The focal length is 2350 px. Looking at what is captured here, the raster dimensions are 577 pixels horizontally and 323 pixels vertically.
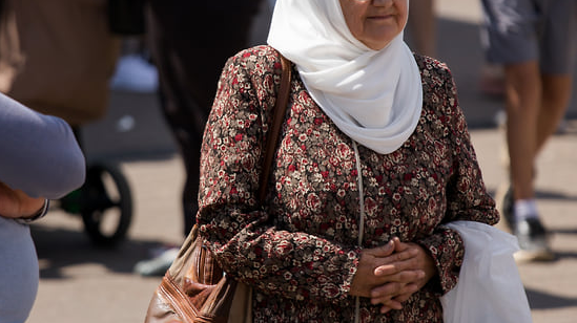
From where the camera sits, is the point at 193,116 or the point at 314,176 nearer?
the point at 314,176

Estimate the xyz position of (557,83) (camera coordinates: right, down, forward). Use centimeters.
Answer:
(140, -41, 1219)

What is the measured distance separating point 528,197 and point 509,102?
0.50 metres

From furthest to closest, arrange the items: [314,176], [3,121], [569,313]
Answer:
[569,313] > [314,176] > [3,121]

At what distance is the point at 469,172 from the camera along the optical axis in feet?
19.5

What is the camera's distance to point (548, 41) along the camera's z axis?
12.1 m

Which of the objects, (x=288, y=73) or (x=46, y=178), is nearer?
(x=46, y=178)

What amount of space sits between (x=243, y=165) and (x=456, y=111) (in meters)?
0.73

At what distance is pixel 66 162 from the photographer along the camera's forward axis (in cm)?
476

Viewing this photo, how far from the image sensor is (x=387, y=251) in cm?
557

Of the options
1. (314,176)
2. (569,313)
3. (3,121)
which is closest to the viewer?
(3,121)

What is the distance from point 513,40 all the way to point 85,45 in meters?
2.16

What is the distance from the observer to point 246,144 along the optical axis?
18.3 feet

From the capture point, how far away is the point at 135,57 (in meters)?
21.2

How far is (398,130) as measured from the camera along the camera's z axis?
565 cm

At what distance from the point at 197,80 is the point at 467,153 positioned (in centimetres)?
489

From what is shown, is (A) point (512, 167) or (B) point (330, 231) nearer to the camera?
(B) point (330, 231)

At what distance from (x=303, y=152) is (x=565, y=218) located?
826 cm

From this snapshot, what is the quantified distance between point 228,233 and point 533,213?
652cm

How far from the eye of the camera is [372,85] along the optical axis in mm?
5689

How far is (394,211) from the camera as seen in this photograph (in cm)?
563

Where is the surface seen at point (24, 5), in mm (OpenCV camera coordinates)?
(-1264, -748, 11252)

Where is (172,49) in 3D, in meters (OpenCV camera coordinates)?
(-0.53, -0.51, 10.80)
